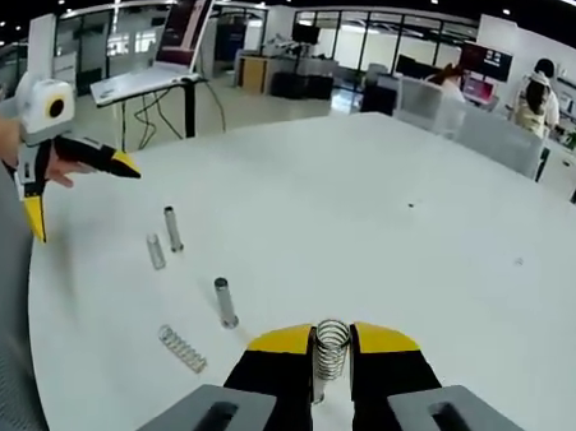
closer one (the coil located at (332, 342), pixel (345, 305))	the coil located at (332, 342)
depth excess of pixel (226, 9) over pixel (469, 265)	4.13m
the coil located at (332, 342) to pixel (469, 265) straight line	0.31m
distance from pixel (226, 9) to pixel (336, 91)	3.08m
